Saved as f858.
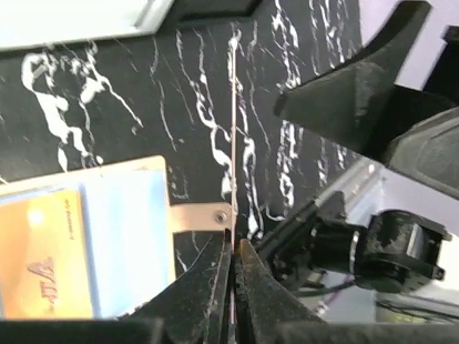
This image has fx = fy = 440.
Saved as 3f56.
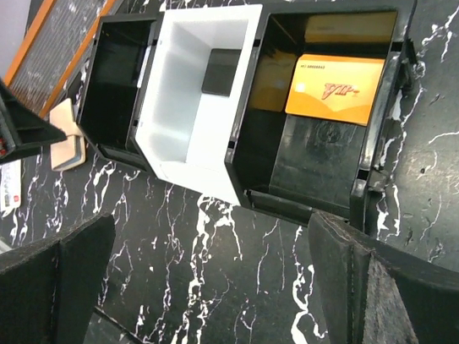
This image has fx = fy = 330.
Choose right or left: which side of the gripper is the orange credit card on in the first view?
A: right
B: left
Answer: B
